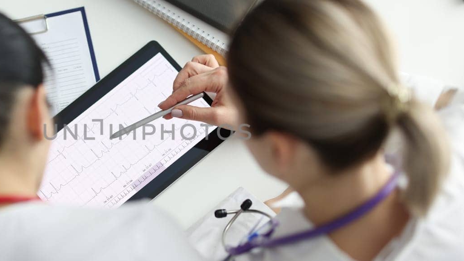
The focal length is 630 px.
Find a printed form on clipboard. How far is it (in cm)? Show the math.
Position in the image: (65, 53)
Endpoints: (56, 11), (74, 99)
Apparent size = √((74 - 56)² + (99 - 11)²) = 90 px
Real size ≈ 12.9 cm
Distance = focal length · real size / apparent size = 630 · 12.9 / 90 = 90.3 cm
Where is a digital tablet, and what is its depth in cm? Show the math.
Position in the image: (130, 152)
Endpoints: (41, 199), (207, 98)
Apparent size = √((207 - 41)² + (199 - 98)²) = 194 px
Real size ≈ 26.8 cm
Distance = focal length · real size / apparent size = 630 · 26.8 / 194 = 87.0 cm
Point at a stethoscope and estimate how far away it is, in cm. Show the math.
Position in the image: (293, 238)
Endpoints: (223, 248), (397, 186)
Apparent size = √((397 - 223)² + (248 - 186)²) = 185 px
Real size ≈ 18.7 cm
Distance = focal length · real size / apparent size = 630 · 18.7 / 185 = 63.7 cm
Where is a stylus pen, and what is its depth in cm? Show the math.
Position in the image: (156, 116)
Endpoints: (110, 137), (205, 92)
Apparent size = √((205 - 110)² + (137 - 92)²) = 105 px
Real size ≈ 14.2 cm
Distance = focal length · real size / apparent size = 630 · 14.2 / 105 = 85.2 cm
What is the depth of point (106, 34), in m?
0.921
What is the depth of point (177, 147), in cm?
86.5
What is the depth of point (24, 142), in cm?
62.8
